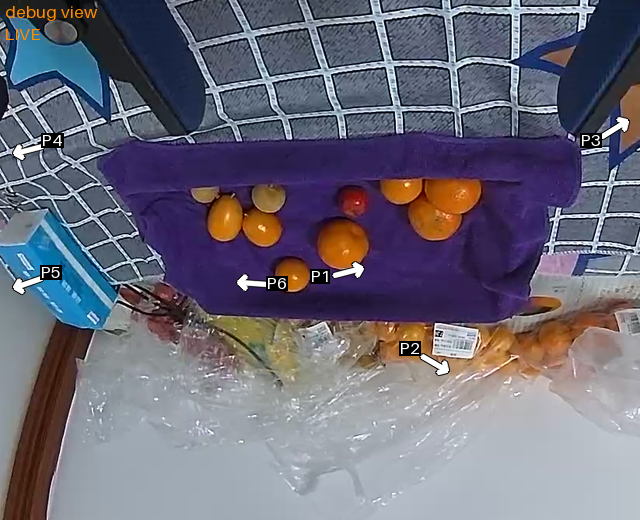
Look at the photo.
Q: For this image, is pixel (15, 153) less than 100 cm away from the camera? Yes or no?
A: Yes.
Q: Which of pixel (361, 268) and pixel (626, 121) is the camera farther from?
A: Pixel (361, 268).
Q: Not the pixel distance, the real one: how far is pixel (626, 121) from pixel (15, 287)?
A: Roughly 84.9 cm.
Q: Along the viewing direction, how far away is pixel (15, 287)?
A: Roughly 68.7 cm.
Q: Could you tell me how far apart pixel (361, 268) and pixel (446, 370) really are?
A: Roughly 17.5 cm.
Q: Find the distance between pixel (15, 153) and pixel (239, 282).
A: Roughly 28.6 cm.
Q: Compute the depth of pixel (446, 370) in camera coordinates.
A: Roughly 54.5 cm.
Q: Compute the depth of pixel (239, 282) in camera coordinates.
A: Roughly 52.7 cm.
